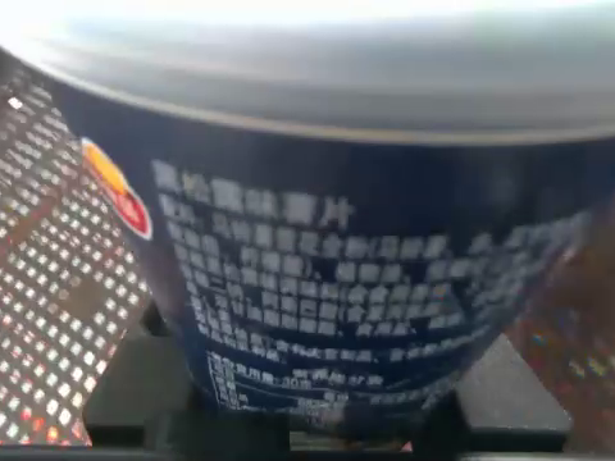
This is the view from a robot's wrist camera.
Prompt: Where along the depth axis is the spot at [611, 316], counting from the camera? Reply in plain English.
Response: In this image, the depth of the spot at [611, 316] is roughly 217 mm.

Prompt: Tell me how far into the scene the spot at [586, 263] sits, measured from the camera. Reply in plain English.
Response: Along the camera's viewing axis, the spot at [586, 263] is 237 mm out.

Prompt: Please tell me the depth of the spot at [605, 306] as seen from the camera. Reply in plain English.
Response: Relative to the camera, the spot at [605, 306] sits at a depth of 221 mm.

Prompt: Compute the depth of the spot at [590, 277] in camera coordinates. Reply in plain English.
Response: The range from the camera to the spot at [590, 277] is 234 mm.

